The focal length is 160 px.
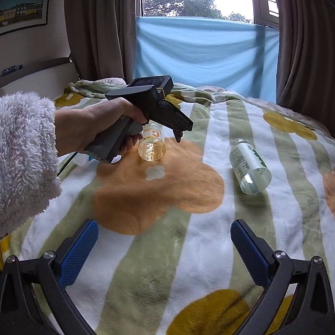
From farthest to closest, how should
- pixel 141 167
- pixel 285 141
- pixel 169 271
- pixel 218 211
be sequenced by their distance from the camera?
pixel 285 141
pixel 141 167
pixel 218 211
pixel 169 271

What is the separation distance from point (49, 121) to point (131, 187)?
0.20 m

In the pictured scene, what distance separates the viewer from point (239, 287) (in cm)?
13.3

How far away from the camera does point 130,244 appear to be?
19.5 cm

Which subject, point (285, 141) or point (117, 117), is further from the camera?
point (285, 141)

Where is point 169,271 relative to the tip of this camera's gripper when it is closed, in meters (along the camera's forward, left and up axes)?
(0.032, -0.006, -0.080)

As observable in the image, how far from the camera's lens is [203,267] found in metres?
0.16

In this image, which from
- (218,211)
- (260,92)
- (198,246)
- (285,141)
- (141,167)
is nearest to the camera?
(198,246)

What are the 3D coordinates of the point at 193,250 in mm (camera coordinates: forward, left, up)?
(181, -35, -106)

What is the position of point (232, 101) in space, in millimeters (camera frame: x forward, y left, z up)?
(581, -272, 277)

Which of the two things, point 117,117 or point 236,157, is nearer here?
point 117,117

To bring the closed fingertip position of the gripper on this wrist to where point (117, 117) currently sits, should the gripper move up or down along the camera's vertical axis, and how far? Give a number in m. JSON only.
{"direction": "up", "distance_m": 0.109}

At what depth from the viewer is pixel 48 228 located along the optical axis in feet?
0.65

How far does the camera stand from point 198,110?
1.823 feet

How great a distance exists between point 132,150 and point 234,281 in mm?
341

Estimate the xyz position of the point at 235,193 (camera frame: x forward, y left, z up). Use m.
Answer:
(0.261, -0.121, -0.044)

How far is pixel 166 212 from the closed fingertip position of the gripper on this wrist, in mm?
112

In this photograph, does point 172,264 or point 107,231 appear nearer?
point 172,264

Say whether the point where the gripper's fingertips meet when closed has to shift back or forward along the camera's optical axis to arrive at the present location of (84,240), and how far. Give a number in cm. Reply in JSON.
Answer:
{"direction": "back", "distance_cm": 4.0}

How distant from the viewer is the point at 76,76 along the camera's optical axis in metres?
0.97

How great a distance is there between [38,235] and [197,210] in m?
0.28

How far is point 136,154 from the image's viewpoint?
36.9cm

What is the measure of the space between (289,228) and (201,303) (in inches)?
7.15

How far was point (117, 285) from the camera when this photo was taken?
0.14m

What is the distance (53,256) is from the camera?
59 millimetres

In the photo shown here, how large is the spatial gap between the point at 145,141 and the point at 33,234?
0.30 metres

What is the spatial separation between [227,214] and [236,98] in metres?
0.57
